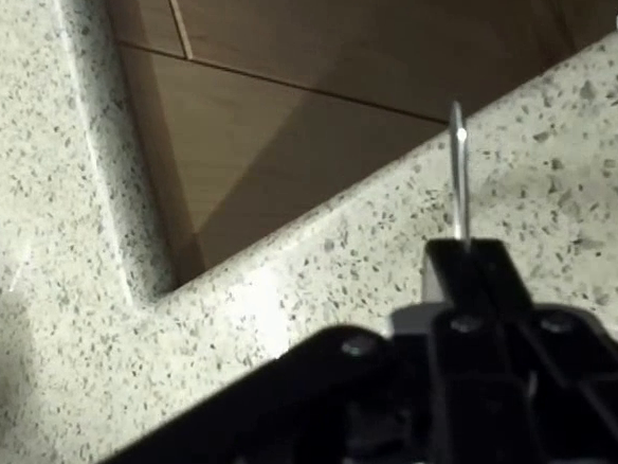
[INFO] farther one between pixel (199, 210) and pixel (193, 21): Pixel (193, 21).
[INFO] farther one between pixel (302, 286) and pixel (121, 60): Pixel (121, 60).
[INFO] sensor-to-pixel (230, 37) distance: 60.1 centimetres.
